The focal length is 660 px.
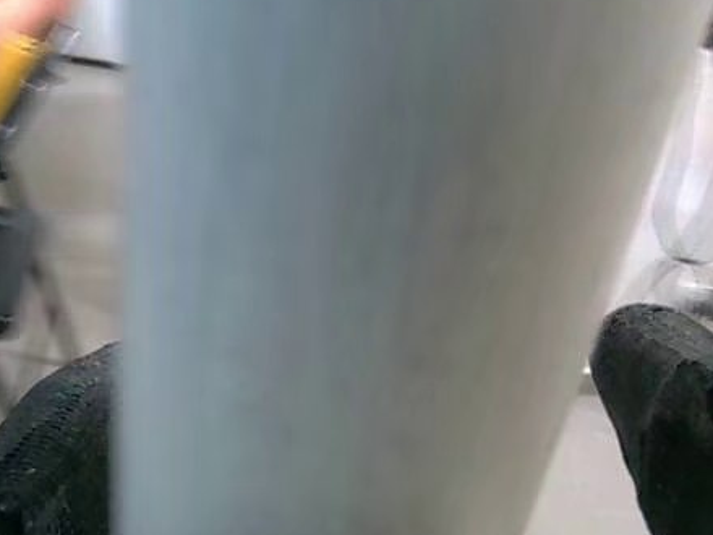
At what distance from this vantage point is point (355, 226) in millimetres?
40

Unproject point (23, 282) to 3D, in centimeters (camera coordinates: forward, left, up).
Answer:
(84.3, 44.6, -2.2)

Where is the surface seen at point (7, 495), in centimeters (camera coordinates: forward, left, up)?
(5.6, 3.2, -2.1)

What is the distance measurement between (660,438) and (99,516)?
65 millimetres

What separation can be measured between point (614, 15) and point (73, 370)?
0.235 feet

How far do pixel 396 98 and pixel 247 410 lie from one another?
3.0cm

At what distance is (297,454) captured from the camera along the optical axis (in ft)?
0.18

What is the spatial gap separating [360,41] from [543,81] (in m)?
0.01

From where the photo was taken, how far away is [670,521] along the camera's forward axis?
0.251ft

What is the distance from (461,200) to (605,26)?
1.2cm

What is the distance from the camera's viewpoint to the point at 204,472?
57 mm

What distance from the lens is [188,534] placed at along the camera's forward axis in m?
0.06

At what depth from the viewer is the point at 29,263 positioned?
0.85 metres

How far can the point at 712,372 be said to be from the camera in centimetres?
7.0

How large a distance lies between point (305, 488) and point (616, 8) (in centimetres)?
4.2

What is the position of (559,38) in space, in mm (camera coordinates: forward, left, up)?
(35, -11, 12)

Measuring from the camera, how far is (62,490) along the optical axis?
0.201 ft

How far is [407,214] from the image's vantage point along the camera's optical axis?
0.04 m
